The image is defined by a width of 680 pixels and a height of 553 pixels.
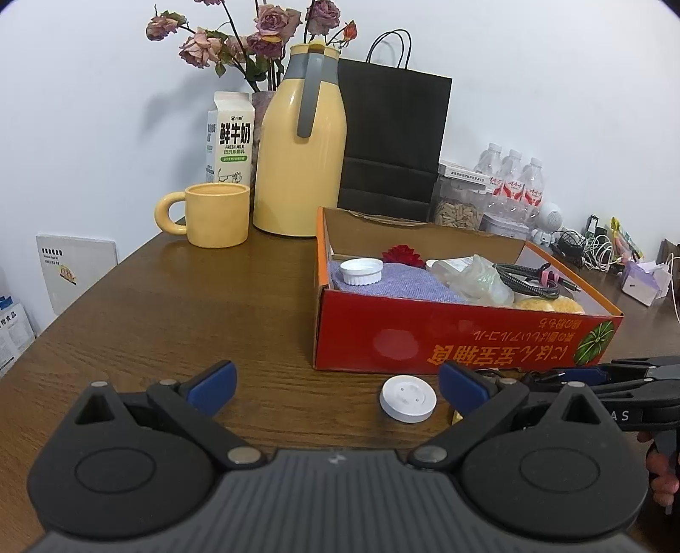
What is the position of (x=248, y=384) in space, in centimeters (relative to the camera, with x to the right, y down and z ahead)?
(-6.3, 7.1, 21.2)

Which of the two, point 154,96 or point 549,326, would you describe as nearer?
point 549,326

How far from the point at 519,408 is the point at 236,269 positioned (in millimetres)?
347

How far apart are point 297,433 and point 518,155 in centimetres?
75.8

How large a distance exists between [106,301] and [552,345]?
0.440m

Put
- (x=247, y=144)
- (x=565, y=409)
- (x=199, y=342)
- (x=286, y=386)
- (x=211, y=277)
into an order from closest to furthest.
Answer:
(x=565, y=409)
(x=286, y=386)
(x=199, y=342)
(x=211, y=277)
(x=247, y=144)

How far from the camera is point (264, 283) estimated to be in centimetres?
34.9

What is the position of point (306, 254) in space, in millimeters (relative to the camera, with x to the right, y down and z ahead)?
(-44, -41, 441)

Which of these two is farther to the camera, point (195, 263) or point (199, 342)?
point (195, 263)

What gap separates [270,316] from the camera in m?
0.293

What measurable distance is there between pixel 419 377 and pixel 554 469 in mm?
200

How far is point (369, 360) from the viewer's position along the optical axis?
0.756 ft

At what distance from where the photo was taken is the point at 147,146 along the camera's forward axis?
64.6cm

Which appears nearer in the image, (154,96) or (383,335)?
(383,335)

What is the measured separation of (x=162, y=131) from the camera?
2.071ft

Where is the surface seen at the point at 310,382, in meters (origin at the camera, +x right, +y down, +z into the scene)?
(-0.020, 0.072, 0.225)

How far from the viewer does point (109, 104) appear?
0.581 meters

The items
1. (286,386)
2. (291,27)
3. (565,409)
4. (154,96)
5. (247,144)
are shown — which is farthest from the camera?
(154,96)

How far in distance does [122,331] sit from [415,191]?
0.546 meters

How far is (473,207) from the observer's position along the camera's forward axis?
597mm

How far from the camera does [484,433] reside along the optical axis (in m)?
0.065

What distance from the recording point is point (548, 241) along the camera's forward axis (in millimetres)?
705

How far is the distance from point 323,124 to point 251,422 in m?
0.403
